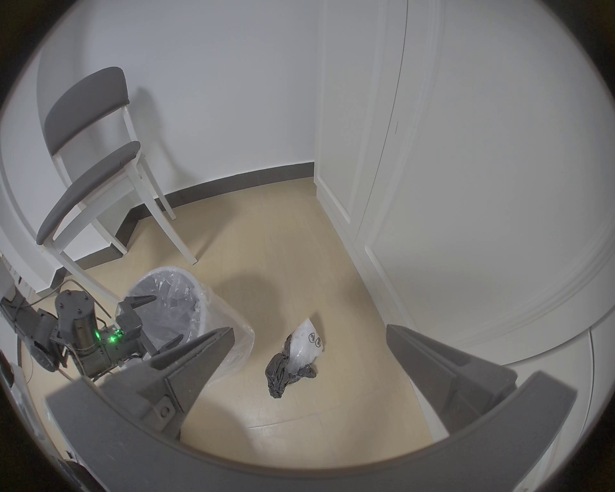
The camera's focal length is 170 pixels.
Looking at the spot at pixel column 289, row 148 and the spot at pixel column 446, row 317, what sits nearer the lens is the spot at pixel column 446, row 317.
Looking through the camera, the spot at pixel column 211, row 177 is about 29.6 inches away.
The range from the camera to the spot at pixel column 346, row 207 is 19.5 inches.
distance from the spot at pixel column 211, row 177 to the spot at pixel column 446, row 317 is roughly 40.3 inches
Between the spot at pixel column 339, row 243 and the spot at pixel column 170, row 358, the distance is 24.1 inches.
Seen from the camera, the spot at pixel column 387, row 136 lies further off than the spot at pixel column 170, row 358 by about 8.2 inches.
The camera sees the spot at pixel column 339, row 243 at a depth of 24.8 inches.
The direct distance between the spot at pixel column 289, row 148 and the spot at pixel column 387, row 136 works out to 25.4 inches.
